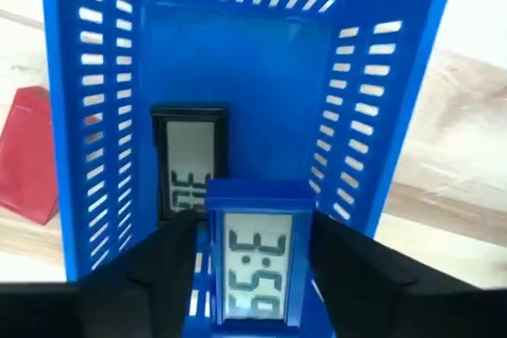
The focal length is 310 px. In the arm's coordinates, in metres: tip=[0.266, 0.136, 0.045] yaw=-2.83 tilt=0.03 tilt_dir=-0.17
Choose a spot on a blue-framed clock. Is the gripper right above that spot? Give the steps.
Blue-framed clock: pixel (258, 263)
Where the gripper would land: (253, 222)
Error right in the image ≈ 0.000 m
Error up in the image ≈ -0.005 m
Image right, in the arm's axes = (cos(yaw), sin(yaw)) = (cos(-2.83), sin(-2.83)) = (-0.952, -0.307)
Image up, in the arm's axes = (-sin(yaw), cos(yaw)) = (0.307, -0.952)
Move = error right × image right + error up × image up = 0.000 × (-0.952, -0.307) + (-0.005) × (0.307, -0.952) = (-0.002, 0.005) m
Target = tip + move = (0.266, 0.136) + (-0.002, 0.005) = (0.264, 0.141) m
Length of the move = √((-0.002)² + 0.005²) = 0.005 m
Lined up (within 0.02 m)? 0.005 < 0.02, so yes
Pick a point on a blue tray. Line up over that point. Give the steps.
Blue tray: pixel (233, 56)
Where the gripper would land: (253, 222)
Error right in the image ≈ -0.008 m
Error up in the image ≈ 0.056 m
Image right, in the arm's axes = (cos(yaw), sin(yaw)) = (cos(-2.83), sin(-2.83)) = (-0.952, -0.307)
Image up, in the arm's axes = (-sin(yaw), cos(yaw)) = (0.307, -0.952)
Move = error right × image right + error up × image up = -0.008 × (-0.952, -0.307) + 0.056 × (0.307, -0.952) = (0.025, -0.051) m
Target = tip + move = (0.266, 0.136) + (0.025, -0.051) = (0.291, 0.085) m
Length of the move = √(0.025² + (-0.051)²) = 0.057 m
Lined up already (within 0.02 m)? 0.057 ≥ 0.02, so no
